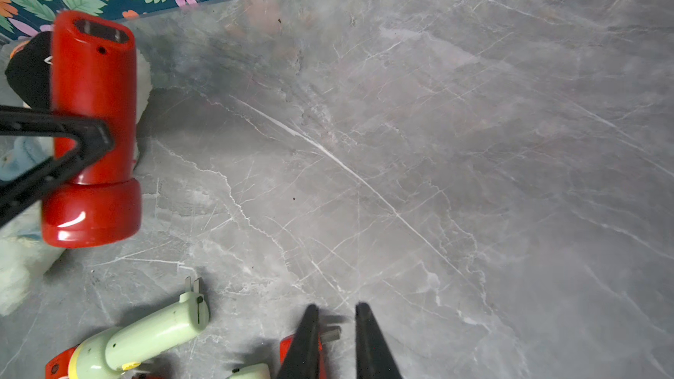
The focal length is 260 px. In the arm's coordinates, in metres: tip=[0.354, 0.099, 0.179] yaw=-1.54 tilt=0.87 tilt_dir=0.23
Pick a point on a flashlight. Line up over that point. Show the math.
Flashlight: pixel (94, 106)
Spot straight below the gripper: (372, 298)
Offset right in the picture ≈ -0.119 m
Offset up in the picture ≈ 0.089 m
Picture right, in the arm's axes = (cos(yaw), sin(yaw)) = (cos(-1.54), sin(-1.54)) = (0.031, -1.000)
Picture up, in the arm's axes = (-sin(yaw), cos(yaw)) = (1.000, 0.031)
Move = offset right × picture right + offset up × picture up = -0.119 × (0.031, -1.000) + 0.089 × (1.000, 0.031) = (0.085, 0.122) m
Goal = tip + move = (0.354, 0.099) + (0.085, 0.122) = (0.439, 0.221) m
Length of the move = √(0.085² + 0.122²) = 0.149 m
Lined up before moving (within 0.02 m)? 0.149 ≥ 0.02, so no
